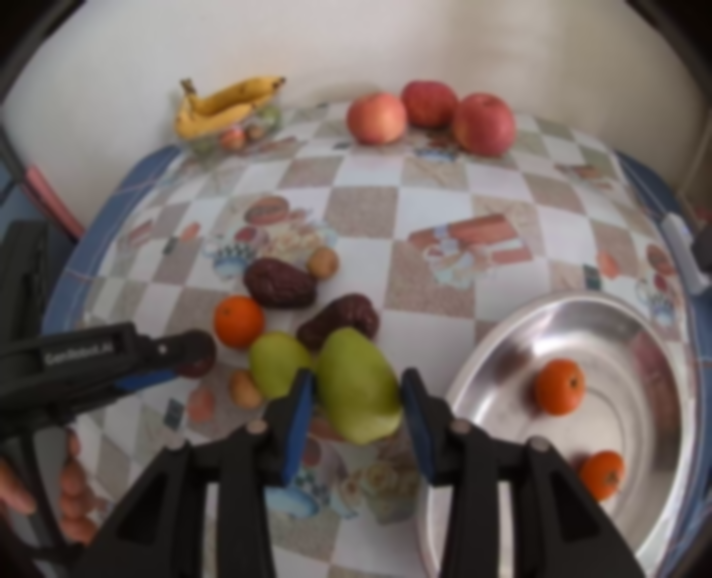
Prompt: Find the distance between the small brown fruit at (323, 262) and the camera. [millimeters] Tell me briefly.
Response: 194 mm, roughly.

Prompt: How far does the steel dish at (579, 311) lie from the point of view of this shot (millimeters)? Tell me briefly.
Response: 141 mm or so.

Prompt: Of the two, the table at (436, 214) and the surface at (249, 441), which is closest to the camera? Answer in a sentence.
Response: That's the surface at (249, 441).

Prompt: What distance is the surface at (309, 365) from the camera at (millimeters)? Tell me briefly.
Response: Looks like 156 mm.

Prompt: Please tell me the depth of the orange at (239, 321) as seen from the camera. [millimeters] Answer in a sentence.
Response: The depth is 172 mm.

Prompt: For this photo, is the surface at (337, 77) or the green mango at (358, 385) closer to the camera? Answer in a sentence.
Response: The green mango at (358, 385) is the nearer one.

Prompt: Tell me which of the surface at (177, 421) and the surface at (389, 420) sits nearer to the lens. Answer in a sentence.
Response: The surface at (389, 420) is closest.

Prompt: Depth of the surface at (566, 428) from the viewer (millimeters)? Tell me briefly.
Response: About 130 mm from the camera.

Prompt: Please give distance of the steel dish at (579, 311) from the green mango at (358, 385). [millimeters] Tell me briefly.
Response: roughly 158 mm

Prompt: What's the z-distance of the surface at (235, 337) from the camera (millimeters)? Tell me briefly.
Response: 173 mm or so.

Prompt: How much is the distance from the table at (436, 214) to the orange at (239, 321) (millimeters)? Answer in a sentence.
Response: They're about 178 mm apart.

